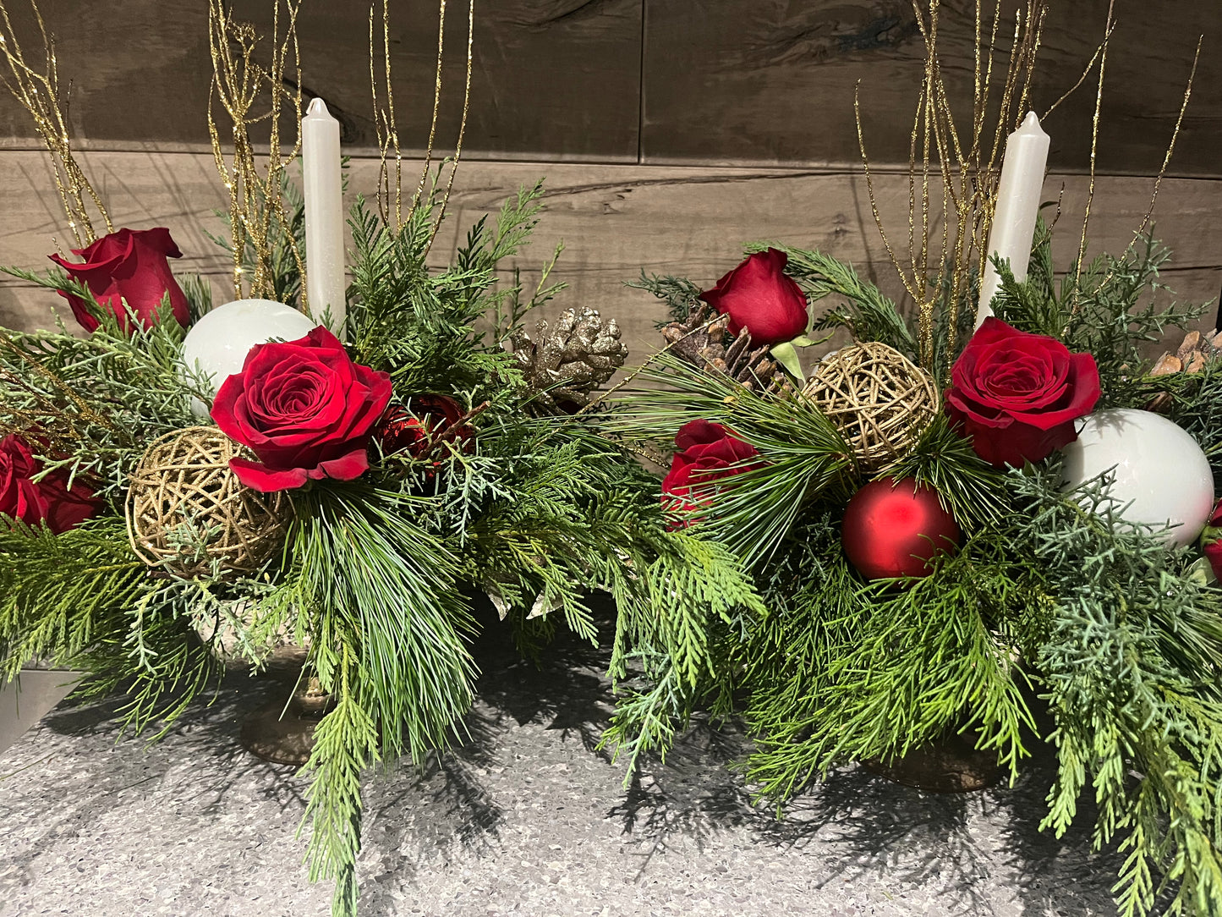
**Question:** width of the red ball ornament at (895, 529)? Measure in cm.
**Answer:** 6.0 cm.

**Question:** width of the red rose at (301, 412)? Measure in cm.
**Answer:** 8.2 cm.

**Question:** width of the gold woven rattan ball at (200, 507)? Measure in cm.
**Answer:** 8.2 cm.

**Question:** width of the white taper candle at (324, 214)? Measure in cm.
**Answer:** 1.9 cm.

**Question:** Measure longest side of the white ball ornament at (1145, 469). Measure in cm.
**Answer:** 7.8 cm.

